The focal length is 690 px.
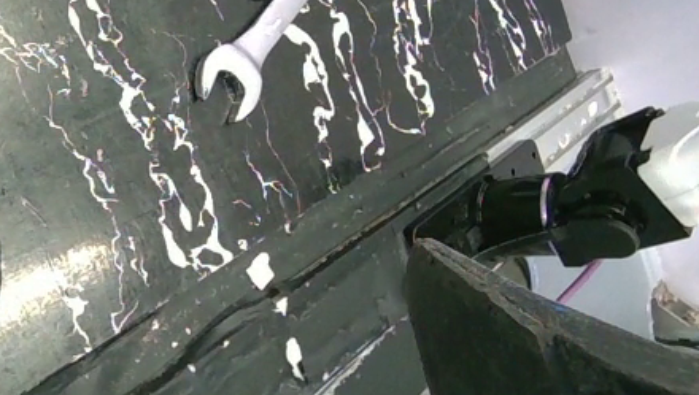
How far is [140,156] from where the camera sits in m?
0.351

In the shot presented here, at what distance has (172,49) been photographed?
0.372 metres

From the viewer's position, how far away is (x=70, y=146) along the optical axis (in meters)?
0.321

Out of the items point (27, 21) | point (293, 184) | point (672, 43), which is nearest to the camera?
point (27, 21)

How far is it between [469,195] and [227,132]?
23.5cm

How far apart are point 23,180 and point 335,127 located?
0.731 feet

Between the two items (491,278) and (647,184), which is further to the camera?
(647,184)

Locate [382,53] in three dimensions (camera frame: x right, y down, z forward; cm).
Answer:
(2.2, -10.5, 51.1)

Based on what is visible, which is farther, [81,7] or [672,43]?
[672,43]

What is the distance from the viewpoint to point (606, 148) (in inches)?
19.17

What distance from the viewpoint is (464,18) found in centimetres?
59.9

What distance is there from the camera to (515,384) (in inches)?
4.15

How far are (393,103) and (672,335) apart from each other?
1.577 feet

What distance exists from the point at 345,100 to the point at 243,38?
0.098m

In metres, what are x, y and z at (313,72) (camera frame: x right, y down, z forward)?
(-0.025, -0.083, 0.456)

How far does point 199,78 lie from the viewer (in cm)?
37.7

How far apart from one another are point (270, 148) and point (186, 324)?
0.119 meters

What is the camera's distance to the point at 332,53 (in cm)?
47.1

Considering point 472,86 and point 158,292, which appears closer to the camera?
point 158,292

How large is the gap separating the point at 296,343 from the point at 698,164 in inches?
9.94

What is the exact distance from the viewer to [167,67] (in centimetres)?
36.8

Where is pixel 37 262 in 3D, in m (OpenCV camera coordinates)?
(-0.146, 0.031, 0.303)

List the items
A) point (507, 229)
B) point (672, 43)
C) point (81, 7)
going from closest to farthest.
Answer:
point (81, 7), point (507, 229), point (672, 43)
